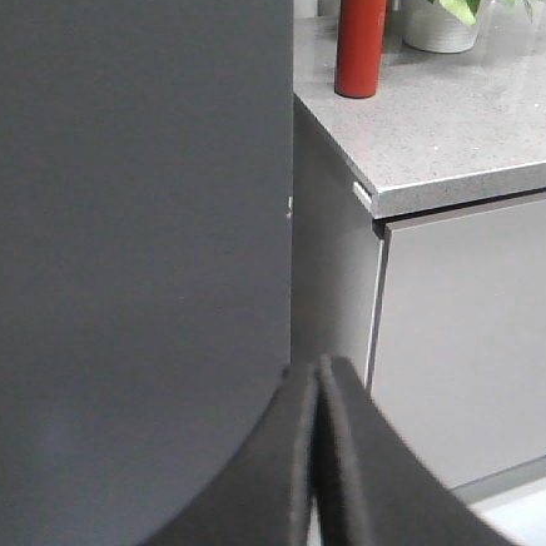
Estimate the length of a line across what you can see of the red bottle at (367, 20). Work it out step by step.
Actual size ≈ 6.3 cm
Endpoints: (339, 19), (384, 22)
Size in the image = √((384 - 339)² + (22 - 19)²) = 45 px
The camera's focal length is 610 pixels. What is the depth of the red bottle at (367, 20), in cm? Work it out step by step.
Depth = focal length · actual size / size in the image = 610 · 6.3 / 45 = 85.4 cm
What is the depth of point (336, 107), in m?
0.887
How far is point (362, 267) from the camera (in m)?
0.836
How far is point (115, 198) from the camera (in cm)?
58.7
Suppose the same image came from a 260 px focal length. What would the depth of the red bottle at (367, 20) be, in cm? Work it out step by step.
Depth = focal length · actual size / size in the image = 260 · 6.3 / 45 = 36.4 cm
